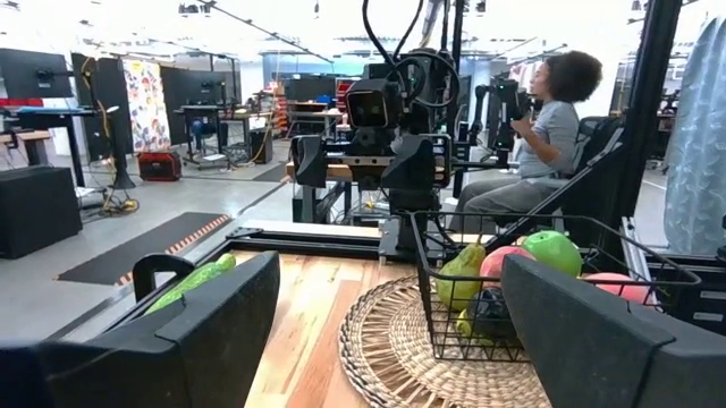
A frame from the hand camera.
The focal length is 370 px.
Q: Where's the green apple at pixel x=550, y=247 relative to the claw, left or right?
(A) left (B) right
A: B
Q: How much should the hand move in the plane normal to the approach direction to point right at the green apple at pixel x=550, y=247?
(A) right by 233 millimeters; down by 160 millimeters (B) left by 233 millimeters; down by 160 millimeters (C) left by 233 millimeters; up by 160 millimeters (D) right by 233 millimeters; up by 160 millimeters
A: A
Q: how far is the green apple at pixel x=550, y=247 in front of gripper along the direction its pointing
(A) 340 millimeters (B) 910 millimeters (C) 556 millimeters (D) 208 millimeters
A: A
